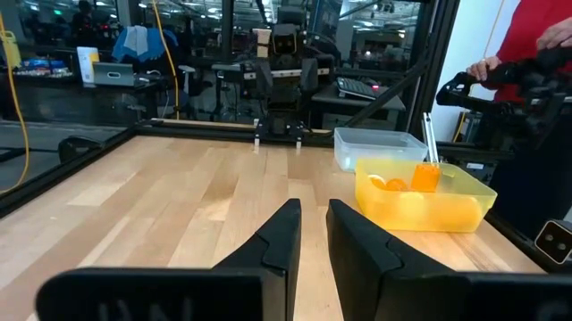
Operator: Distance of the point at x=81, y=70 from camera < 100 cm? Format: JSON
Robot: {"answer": false}
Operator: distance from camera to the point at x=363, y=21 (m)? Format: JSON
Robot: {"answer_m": 3.072}
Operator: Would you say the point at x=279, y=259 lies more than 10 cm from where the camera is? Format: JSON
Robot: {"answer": false}
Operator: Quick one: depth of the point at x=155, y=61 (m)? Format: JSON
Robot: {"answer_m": 2.689}
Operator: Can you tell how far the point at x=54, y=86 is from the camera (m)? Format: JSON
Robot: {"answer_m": 1.814}
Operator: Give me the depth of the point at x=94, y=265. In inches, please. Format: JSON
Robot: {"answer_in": 12.4}
